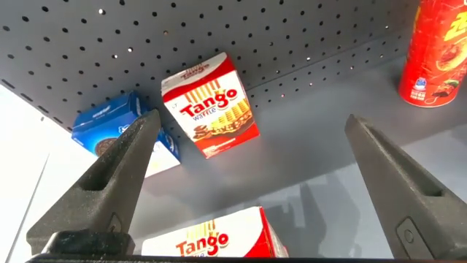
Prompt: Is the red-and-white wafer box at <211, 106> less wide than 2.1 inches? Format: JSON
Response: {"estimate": false}

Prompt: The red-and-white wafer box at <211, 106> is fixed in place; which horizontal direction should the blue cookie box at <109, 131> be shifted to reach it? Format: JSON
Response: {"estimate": "right"}

